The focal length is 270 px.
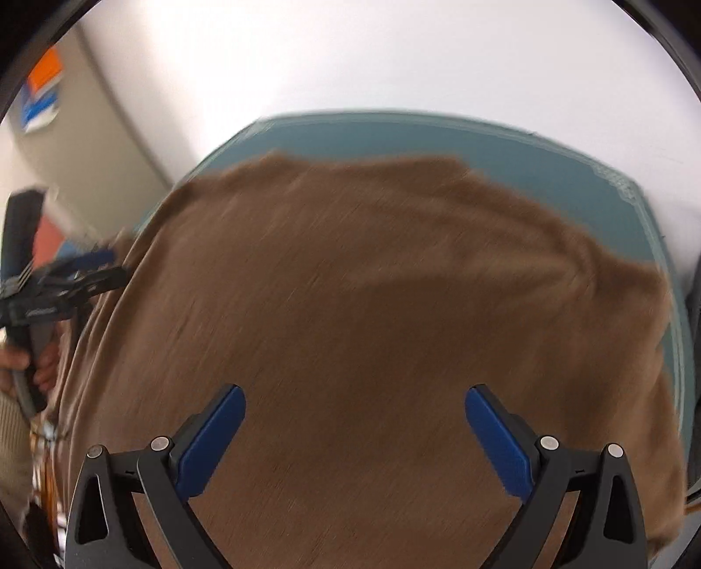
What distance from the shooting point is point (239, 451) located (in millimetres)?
131

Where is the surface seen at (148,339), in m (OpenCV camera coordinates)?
(-0.172, 0.027, 0.182)

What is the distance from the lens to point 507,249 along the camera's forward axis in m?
0.16

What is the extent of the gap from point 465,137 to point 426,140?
5.0 cm

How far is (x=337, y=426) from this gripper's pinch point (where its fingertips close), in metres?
0.03

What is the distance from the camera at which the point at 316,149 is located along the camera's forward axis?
0.27m

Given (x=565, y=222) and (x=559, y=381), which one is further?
(x=565, y=222)

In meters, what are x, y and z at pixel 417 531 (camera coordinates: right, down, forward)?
(0.033, 0.110, 0.096)

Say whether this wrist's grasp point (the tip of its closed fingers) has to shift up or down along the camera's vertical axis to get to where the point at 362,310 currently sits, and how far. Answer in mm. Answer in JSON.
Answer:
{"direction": "up", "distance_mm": 35}

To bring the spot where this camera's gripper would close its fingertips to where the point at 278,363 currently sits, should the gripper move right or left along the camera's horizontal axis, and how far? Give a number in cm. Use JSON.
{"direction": "left", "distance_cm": 4.4}

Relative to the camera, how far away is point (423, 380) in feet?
0.44

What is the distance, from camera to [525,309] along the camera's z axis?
14.1 cm

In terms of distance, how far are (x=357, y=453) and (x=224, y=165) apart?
375mm

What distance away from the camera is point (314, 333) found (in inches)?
6.36

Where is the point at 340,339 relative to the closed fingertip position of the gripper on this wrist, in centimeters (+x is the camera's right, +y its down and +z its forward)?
(-0.7, -1.8, 2.7)

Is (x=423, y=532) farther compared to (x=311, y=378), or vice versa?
(x=311, y=378)

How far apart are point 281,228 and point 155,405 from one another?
0.17m

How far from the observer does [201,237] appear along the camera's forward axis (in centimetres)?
23.5

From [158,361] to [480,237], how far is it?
0.26m

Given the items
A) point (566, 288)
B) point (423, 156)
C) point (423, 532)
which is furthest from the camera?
point (423, 156)

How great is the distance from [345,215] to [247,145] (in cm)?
25.5

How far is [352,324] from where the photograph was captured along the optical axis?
0.16m

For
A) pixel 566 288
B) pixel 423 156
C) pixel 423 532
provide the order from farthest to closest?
1. pixel 423 156
2. pixel 566 288
3. pixel 423 532

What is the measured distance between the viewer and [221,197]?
26.5 centimetres

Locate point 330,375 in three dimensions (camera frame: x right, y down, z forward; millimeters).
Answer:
(-11, 38, 146)

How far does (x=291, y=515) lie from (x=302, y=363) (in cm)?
8.9

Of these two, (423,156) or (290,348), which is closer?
(290,348)
